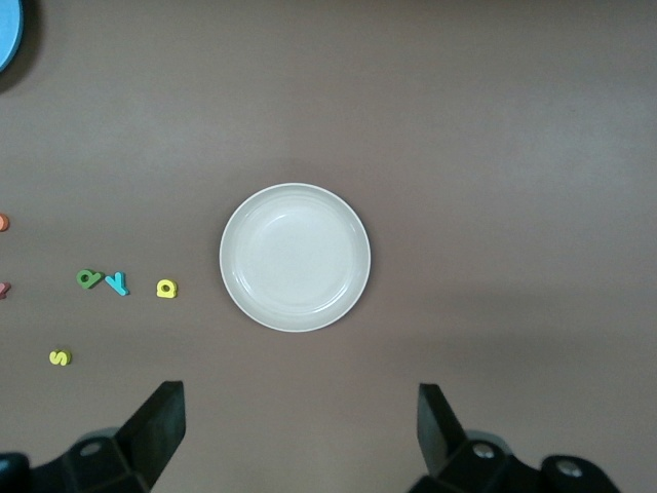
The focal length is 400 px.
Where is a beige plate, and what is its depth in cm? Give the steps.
Location: (295, 258)
Endpoints: (219, 257), (371, 257)
Size in the image = 371 − 219 = 152 px
Physical size ≈ 19.9 cm
Depth = focal length × physical size / size in the image = 400 × 19.9 / 152 = 52.4 cm
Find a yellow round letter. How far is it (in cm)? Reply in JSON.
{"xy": [166, 289], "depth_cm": 55.2}
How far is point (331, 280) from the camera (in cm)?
54.5
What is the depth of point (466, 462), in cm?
10.0
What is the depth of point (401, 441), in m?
0.578
